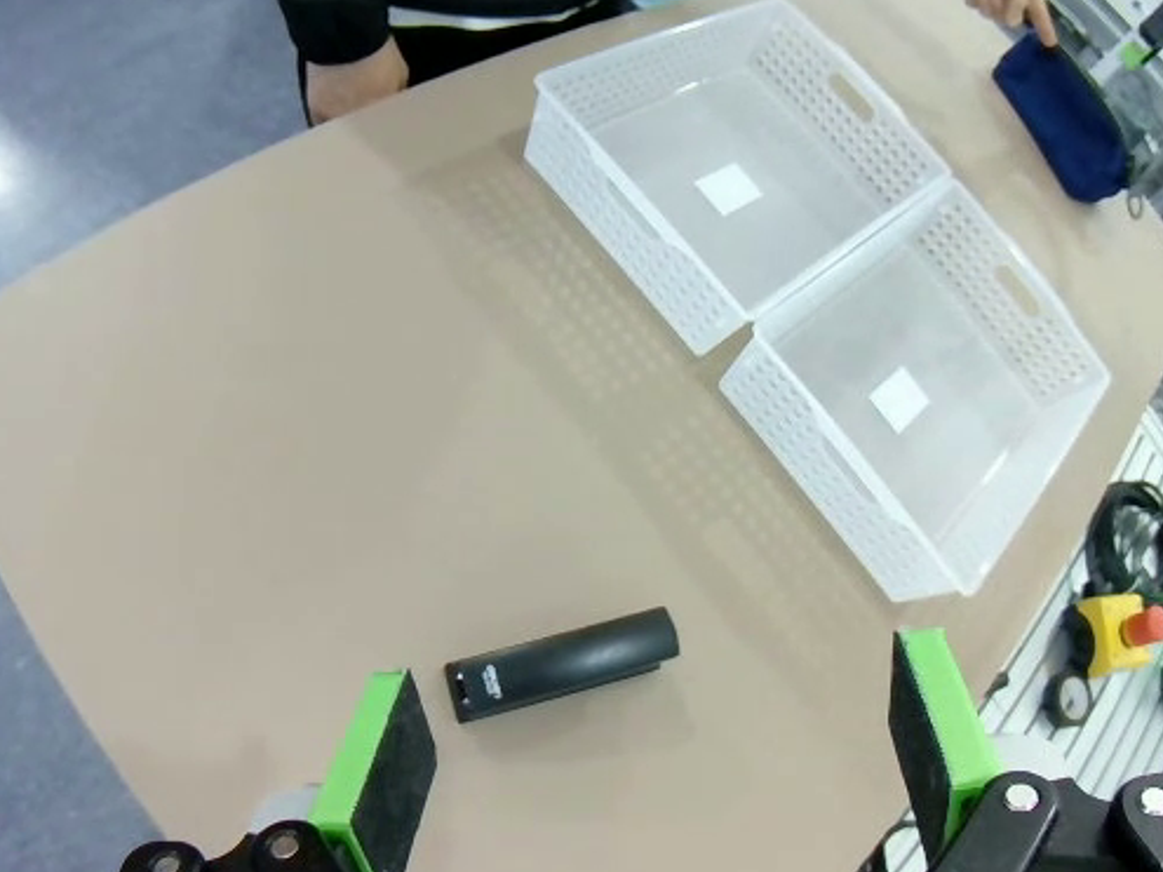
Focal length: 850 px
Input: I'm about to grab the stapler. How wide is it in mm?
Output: around 31 mm
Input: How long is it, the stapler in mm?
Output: around 120 mm
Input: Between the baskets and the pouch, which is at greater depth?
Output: the pouch
